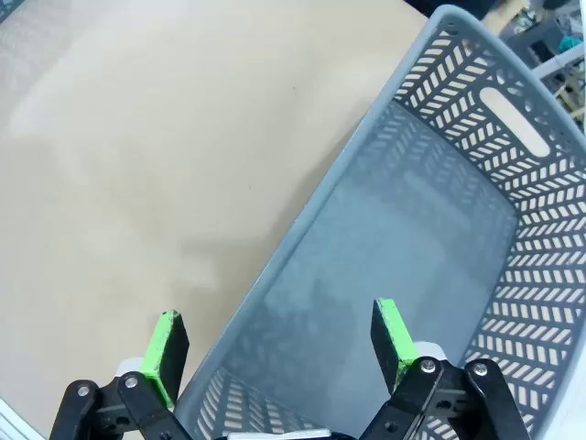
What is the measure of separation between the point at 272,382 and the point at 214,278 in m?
0.092

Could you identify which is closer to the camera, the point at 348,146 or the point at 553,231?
the point at 348,146

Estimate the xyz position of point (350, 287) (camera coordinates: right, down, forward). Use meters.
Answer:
(0.046, 0.047, 0.259)

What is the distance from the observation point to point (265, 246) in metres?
0.255

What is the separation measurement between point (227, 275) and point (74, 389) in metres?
0.170

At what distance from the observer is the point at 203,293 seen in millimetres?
242

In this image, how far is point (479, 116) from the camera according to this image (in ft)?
0.797

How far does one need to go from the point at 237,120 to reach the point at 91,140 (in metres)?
0.127

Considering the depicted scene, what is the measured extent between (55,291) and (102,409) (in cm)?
19.3

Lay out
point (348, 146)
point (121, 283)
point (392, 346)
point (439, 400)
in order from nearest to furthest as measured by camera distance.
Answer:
point (439, 400)
point (392, 346)
point (348, 146)
point (121, 283)

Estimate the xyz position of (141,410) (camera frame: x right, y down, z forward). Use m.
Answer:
(-0.041, 0.050, 0.075)

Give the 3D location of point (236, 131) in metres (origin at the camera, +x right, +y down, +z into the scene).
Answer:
(-0.045, -0.078, 0.262)

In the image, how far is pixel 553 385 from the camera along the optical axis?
16.2cm

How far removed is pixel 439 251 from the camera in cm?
27.8

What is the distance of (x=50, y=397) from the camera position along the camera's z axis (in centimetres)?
20.2

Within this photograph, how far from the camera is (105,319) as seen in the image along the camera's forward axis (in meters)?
0.224

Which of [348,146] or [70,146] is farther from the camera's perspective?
[70,146]

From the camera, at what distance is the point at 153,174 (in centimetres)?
24.5

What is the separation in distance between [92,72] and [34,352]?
0.826 feet

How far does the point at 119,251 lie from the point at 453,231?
28.7 centimetres

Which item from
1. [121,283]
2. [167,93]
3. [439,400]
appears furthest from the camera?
[167,93]

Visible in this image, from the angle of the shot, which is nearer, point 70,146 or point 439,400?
point 439,400

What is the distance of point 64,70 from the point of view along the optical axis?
0.238 metres
